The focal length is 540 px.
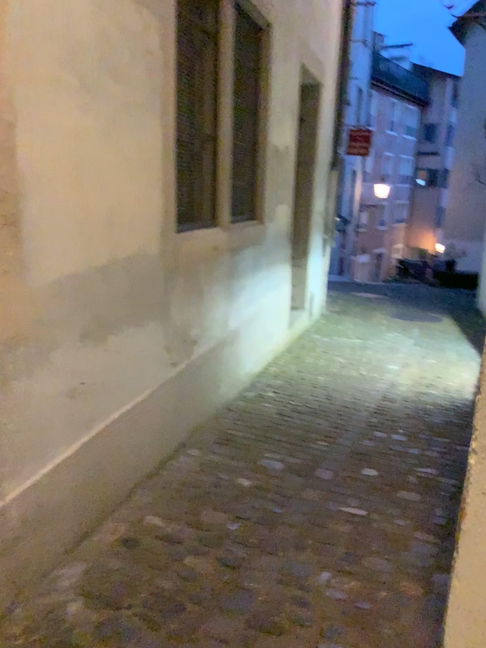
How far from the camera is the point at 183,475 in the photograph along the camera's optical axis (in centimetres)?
247

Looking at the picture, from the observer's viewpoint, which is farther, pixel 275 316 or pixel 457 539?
pixel 275 316

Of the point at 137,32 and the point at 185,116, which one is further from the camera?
the point at 185,116

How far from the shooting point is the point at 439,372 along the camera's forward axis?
14.7 feet

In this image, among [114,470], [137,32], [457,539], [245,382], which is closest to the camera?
[457,539]

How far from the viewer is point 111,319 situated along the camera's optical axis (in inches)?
78.8

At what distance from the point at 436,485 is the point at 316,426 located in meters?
0.83

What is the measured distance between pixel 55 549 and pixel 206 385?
1.44 metres

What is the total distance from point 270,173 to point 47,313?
2847 mm

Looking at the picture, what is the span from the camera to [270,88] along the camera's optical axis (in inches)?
155

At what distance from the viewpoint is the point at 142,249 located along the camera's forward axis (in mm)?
2190

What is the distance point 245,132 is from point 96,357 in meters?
2.12

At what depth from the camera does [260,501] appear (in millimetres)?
2293

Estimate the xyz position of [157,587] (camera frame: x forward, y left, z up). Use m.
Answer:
(1.71, 0.27, -0.83)

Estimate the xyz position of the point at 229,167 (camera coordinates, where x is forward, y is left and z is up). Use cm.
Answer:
(323, 8, 93)

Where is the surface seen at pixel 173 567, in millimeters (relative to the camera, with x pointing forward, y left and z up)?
(1809, 232, -808)

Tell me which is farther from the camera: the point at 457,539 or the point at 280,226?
the point at 280,226

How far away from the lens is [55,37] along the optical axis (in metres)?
1.50

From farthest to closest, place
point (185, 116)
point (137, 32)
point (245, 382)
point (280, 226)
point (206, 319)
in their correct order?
point (280, 226) → point (245, 382) → point (206, 319) → point (185, 116) → point (137, 32)

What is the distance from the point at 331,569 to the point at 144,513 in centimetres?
74

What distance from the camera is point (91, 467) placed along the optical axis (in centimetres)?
194

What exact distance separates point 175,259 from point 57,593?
145 cm

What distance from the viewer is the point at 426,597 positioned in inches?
68.3
